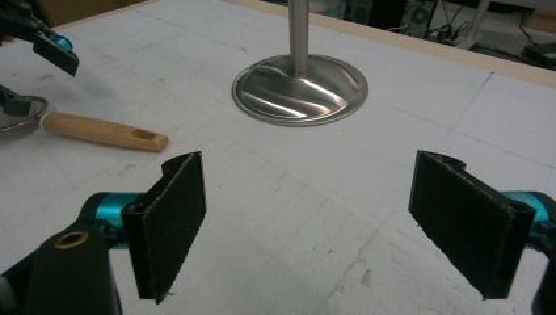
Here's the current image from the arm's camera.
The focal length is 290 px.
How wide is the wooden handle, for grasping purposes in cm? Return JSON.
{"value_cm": 1.9}
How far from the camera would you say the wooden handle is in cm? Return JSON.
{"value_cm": 25.3}
